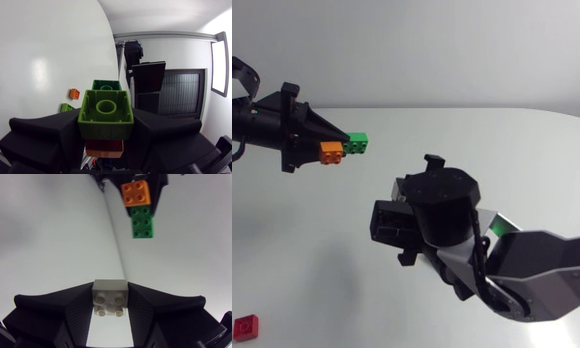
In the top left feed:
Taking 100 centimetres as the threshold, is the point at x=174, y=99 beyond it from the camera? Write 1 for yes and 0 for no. 1
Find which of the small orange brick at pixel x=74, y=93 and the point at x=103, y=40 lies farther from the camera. the point at x=103, y=40
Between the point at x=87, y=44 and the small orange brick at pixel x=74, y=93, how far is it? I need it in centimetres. around 26.3 centimetres
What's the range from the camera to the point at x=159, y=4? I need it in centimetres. around 67.8 centimetres
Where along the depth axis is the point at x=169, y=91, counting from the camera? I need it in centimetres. around 244.2 centimetres
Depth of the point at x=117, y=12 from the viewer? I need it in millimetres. around 850 millimetres
